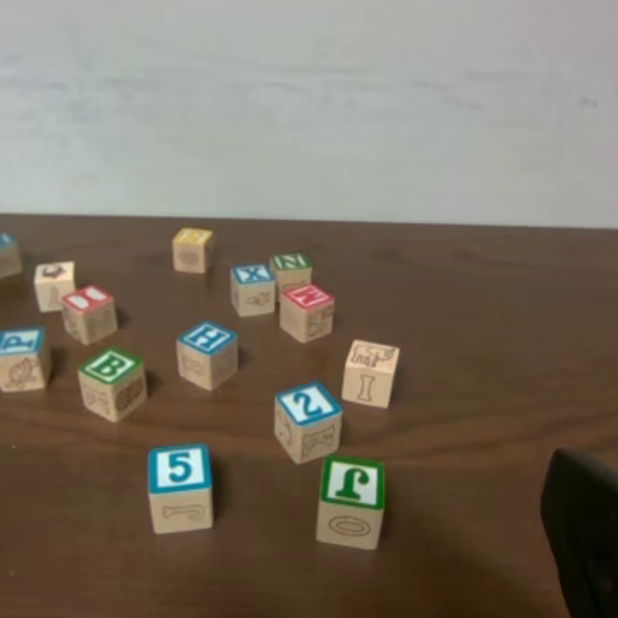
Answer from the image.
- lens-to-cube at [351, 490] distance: 265 millimetres
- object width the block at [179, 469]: 29 millimetres
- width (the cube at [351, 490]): 30 millimetres
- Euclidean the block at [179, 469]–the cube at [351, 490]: 84 millimetres
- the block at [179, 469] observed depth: 276 millimetres
